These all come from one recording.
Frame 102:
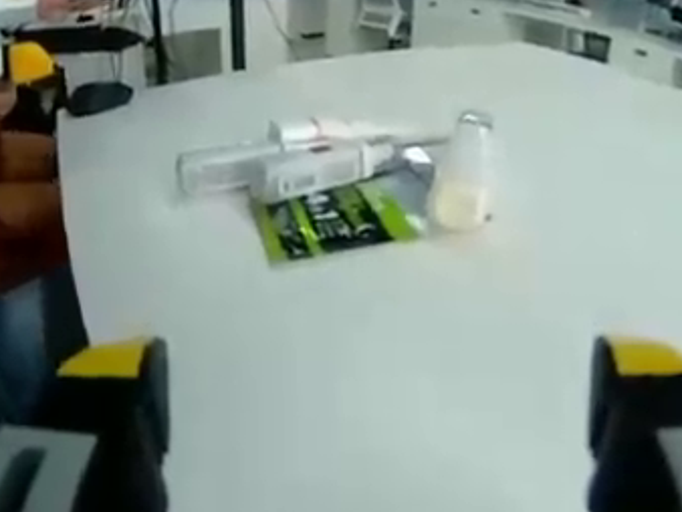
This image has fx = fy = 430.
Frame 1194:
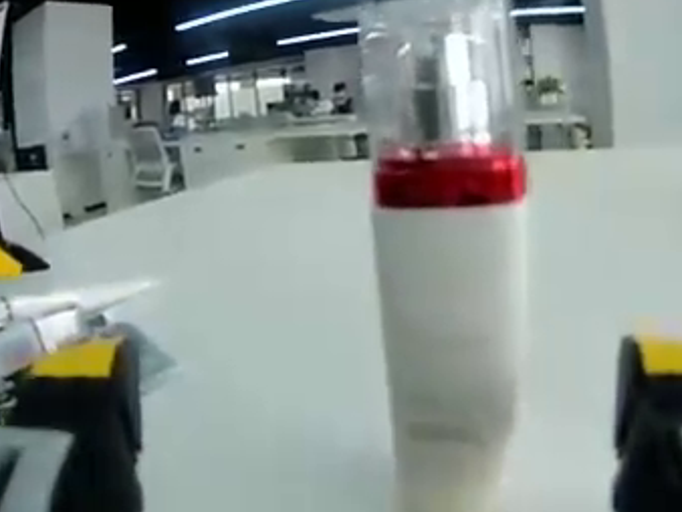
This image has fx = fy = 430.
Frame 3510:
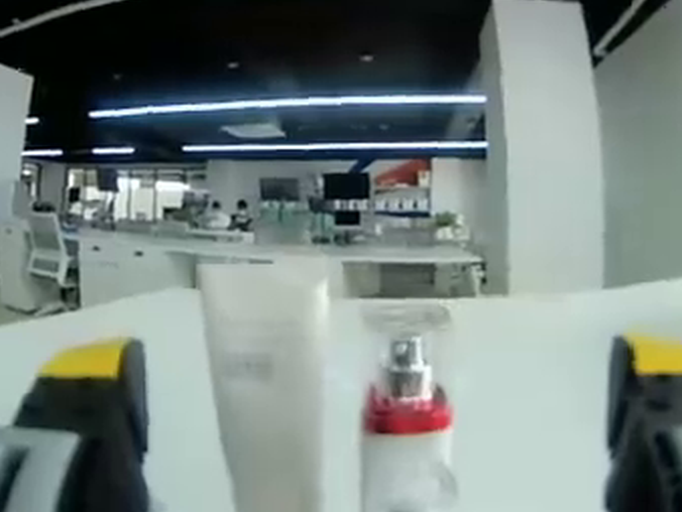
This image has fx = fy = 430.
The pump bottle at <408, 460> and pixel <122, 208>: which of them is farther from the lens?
pixel <122, 208>
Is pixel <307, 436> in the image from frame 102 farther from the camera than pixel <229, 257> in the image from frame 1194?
no
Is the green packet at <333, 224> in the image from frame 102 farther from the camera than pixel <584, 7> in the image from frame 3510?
no
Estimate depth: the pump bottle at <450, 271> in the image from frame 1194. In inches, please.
3.7 inches
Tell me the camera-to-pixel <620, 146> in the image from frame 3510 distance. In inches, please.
112.4 inches
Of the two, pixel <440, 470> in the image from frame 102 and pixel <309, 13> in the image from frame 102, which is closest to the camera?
pixel <440, 470> in the image from frame 102
